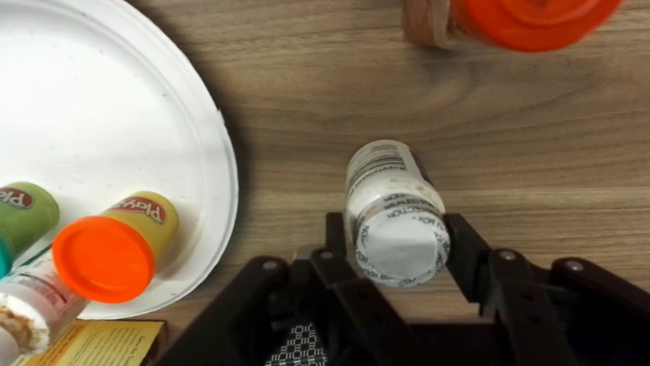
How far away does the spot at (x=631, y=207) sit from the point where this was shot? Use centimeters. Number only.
23.3
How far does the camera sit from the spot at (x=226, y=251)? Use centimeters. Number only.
25.9
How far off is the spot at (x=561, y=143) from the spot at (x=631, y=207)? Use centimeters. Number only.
6.7
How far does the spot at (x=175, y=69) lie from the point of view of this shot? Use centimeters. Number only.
18.9
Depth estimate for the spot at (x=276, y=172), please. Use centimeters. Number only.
23.3
